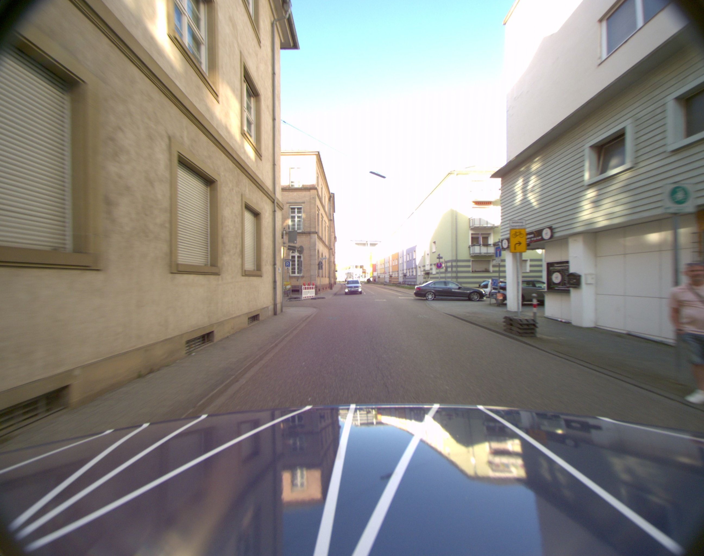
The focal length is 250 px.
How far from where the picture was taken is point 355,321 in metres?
9.57

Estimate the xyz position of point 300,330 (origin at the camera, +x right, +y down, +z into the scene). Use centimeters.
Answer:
(-176, 165, 827)

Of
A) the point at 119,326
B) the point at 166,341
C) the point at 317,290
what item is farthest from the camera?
the point at 317,290

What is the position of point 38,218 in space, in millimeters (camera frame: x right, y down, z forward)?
(-3436, -674, 2695)

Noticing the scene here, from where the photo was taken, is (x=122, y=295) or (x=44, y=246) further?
(x=122, y=295)

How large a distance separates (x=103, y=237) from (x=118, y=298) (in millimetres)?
839

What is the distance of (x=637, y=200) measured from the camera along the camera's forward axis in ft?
19.5

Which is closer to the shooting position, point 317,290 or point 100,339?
point 100,339

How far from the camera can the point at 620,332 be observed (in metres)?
6.94

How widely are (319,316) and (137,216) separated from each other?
313 inches

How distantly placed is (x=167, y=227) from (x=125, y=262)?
105cm

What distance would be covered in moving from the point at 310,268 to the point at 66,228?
2064 cm

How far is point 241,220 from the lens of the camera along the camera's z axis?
721cm

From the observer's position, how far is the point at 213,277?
576 centimetres

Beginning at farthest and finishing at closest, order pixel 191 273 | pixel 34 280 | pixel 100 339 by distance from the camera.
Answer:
pixel 191 273 > pixel 100 339 > pixel 34 280

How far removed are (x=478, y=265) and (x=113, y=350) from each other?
27.6 metres

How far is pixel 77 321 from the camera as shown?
9.56ft

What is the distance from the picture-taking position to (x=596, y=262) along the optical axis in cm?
760

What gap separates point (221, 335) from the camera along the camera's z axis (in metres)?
6.11

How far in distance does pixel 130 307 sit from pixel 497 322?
9.94 meters

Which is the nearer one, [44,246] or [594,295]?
[44,246]

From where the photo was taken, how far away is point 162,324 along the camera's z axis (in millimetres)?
4222

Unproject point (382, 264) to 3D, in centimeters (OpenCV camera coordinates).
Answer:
(884, -491, 7414)
